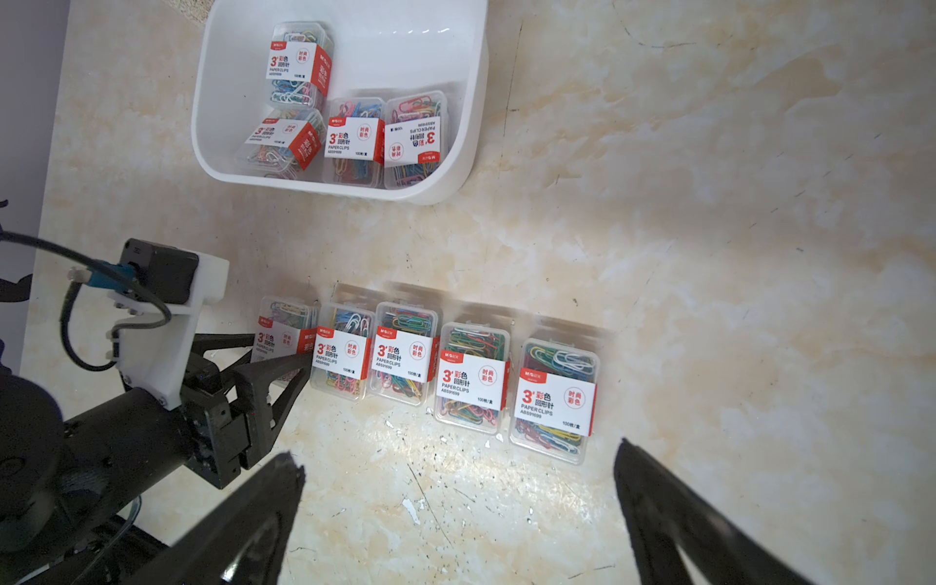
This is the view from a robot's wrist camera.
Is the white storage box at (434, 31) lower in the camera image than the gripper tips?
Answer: No.
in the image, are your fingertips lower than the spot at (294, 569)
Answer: No.
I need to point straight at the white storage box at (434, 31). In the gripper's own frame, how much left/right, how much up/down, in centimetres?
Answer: It's 2.4 cm to the left and 14.4 cm up.
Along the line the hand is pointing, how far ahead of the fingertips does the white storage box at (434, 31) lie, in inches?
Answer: 11.0 in from the fingertips.
